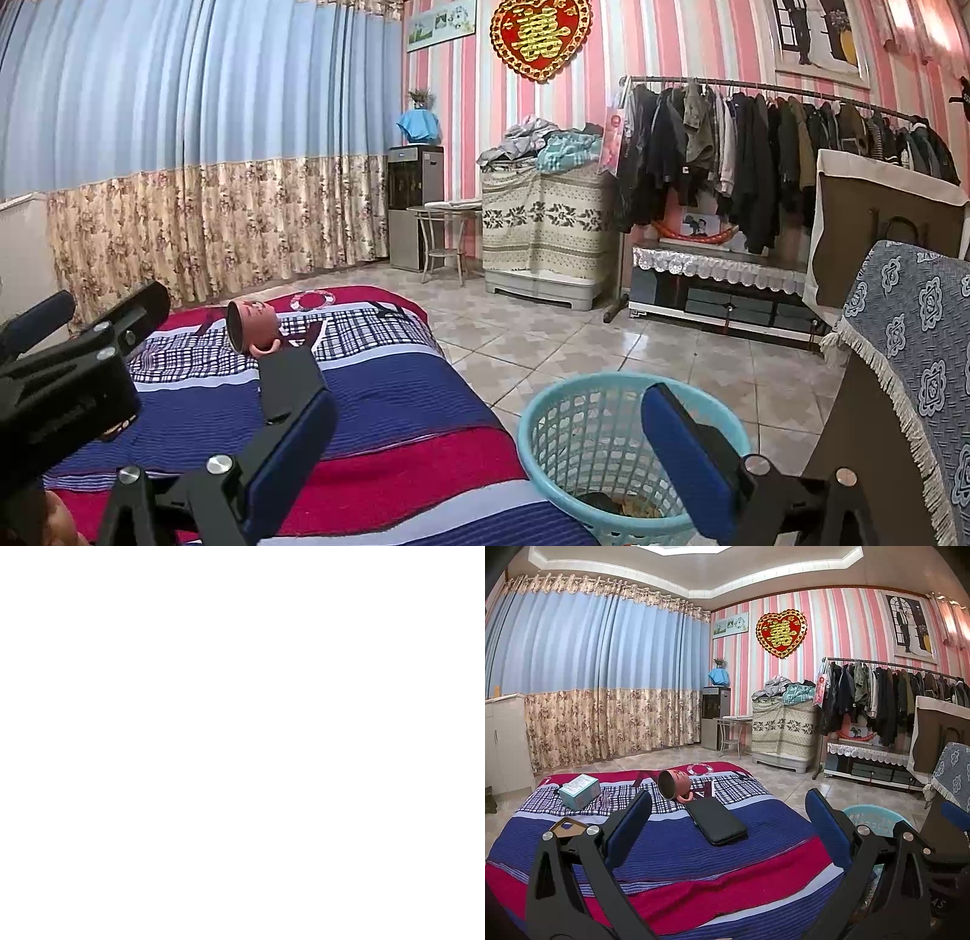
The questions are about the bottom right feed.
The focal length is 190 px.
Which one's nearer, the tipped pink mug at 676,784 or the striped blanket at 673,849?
The nearer one is the striped blanket.
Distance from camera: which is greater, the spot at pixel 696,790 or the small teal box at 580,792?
Farther: the spot at pixel 696,790
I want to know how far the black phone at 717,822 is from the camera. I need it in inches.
Its depth is about 13.9 inches.
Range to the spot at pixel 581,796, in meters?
It's about 0.336 meters away.
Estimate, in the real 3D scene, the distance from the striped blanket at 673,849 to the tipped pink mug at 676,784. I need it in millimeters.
Best guess: 177 millimeters.
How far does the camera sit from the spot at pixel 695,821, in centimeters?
The camera is 36.3 centimeters from the spot at pixel 695,821.
